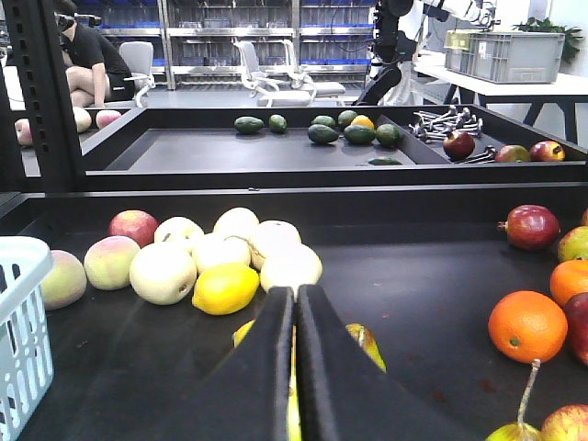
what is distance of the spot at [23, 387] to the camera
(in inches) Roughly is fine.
The camera is 16 in from the spot at [23, 387].
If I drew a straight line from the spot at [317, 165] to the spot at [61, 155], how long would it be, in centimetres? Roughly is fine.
60 cm or so.
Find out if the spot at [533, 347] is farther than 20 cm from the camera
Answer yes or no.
yes
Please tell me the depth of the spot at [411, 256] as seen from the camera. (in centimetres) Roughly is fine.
Roughly 74 cm from the viewpoint.
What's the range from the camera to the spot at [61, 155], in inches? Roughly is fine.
Depth: 33 in.
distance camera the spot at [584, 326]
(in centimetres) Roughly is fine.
49 cm or so.
